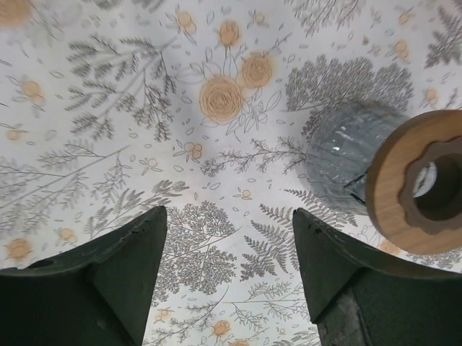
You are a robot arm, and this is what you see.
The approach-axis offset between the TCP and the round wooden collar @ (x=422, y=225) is 0.6 inches.
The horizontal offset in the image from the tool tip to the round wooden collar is 5.1 inches to the right.
